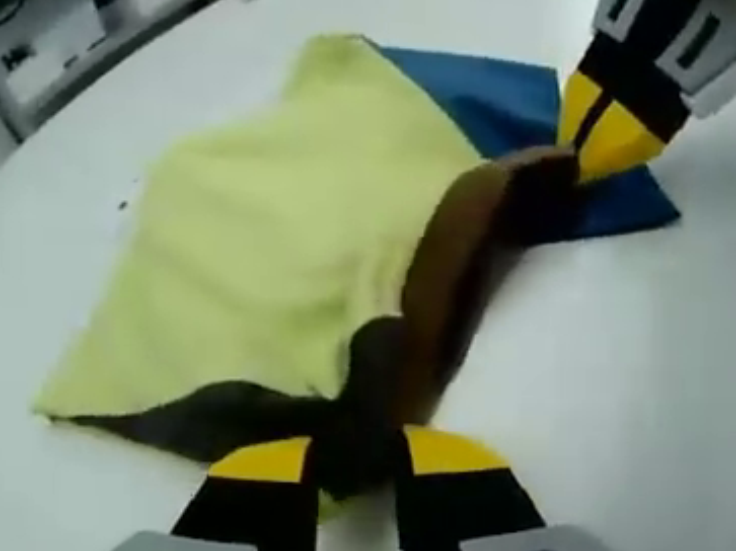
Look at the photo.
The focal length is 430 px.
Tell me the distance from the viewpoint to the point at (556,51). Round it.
Around 28 cm.
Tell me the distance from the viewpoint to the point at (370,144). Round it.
Around 23 cm.
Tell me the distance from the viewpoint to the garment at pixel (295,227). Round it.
Around 20 cm.
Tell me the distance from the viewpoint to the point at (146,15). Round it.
Around 166 cm.
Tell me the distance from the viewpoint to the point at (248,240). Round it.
Around 20 cm.
